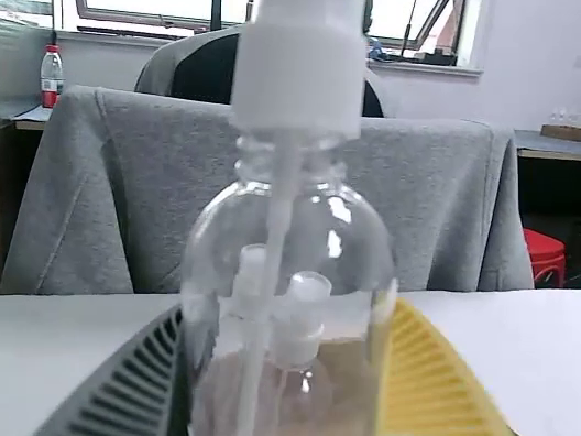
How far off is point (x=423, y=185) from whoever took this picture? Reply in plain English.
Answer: Looking through the camera, point (x=423, y=185) is about 50.7 centimeters away.
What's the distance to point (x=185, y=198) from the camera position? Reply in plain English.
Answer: Point (x=185, y=198) appears at a camera distance of 47.9 centimeters.
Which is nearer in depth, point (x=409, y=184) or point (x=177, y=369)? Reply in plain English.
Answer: Comparing point (x=409, y=184) and point (x=177, y=369), the smaller distance from the camera belongs to point (x=177, y=369).
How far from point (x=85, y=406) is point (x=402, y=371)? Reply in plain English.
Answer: Point (x=402, y=371) and point (x=85, y=406) are 5.5 centimeters apart.
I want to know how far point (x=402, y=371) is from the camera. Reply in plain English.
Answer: The depth at point (x=402, y=371) is 9.3 centimeters.
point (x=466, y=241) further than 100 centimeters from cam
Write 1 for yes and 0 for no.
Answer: 0
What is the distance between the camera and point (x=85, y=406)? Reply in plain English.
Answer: From the viewpoint of this photo, point (x=85, y=406) is 8.2 centimeters away.
